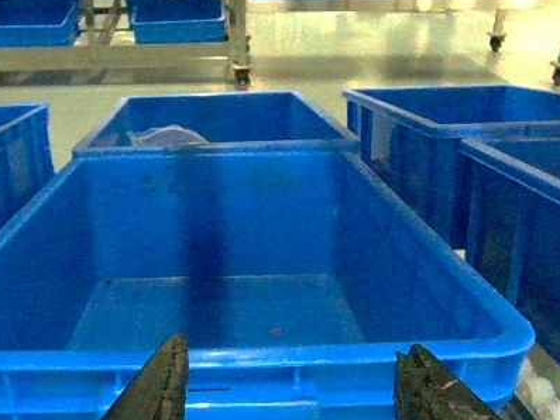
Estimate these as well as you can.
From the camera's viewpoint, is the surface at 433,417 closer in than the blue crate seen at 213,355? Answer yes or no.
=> yes
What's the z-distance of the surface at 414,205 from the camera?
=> ~832 mm
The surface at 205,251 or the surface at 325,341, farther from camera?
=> the surface at 205,251
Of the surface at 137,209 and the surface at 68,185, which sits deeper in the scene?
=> the surface at 137,209
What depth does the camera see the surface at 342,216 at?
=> ~670 mm
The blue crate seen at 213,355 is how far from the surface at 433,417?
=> ~200 mm
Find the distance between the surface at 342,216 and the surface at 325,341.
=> ~156 mm
